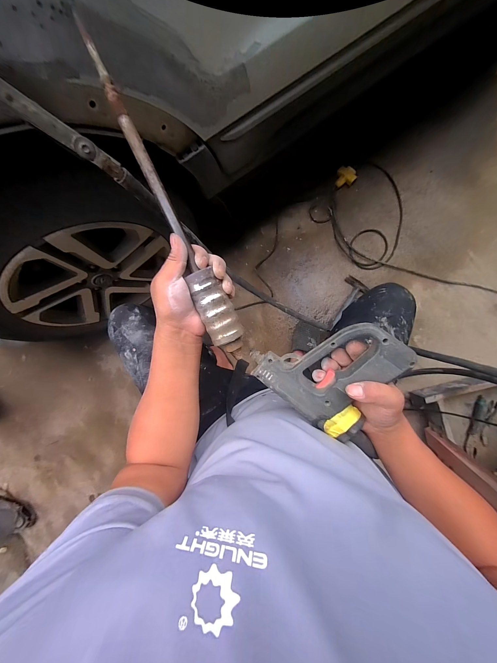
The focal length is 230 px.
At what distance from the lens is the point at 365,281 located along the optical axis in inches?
38.54

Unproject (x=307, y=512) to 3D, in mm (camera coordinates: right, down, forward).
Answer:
(56, 174, 223)

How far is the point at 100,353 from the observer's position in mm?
997

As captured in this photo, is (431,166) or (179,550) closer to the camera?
(179,550)

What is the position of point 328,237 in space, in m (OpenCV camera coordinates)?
(0.342, -0.401, 1.008)

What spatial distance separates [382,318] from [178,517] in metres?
0.549

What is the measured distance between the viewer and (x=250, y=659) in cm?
13.3

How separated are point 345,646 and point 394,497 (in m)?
0.131

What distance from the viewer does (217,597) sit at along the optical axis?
0.157 m

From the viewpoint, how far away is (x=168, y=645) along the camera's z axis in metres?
0.135

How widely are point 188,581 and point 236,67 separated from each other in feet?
2.195

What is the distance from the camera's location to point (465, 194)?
99.5cm

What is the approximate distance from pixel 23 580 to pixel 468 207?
61.35 inches

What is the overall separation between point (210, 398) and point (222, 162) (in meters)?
0.567

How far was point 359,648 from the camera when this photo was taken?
0.142m

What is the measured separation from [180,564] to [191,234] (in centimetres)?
51.0

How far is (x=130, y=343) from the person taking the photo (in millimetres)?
507

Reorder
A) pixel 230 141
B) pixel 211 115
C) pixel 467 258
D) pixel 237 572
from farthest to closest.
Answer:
pixel 467 258
pixel 230 141
pixel 211 115
pixel 237 572

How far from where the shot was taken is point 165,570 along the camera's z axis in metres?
0.167

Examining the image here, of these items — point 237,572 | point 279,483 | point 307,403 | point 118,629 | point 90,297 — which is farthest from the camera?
point 90,297

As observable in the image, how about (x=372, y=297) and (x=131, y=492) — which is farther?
(x=372, y=297)

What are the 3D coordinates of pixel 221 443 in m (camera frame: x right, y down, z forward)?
(-0.042, 0.171, 0.351)
